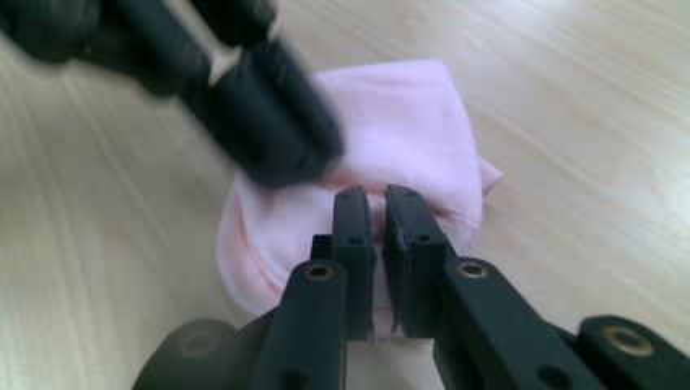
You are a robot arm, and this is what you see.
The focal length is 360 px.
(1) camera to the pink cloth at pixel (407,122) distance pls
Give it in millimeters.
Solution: Close to 110 mm.
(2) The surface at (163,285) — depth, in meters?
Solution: It's about 0.118 m away.
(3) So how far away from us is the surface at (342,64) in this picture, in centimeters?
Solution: It's 18.0 cm away.
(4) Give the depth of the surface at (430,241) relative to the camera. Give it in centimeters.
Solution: 6.5 cm, roughly.
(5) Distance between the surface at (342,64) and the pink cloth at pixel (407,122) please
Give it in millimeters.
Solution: Just about 85 mm.
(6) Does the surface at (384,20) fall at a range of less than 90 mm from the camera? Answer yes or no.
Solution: No.
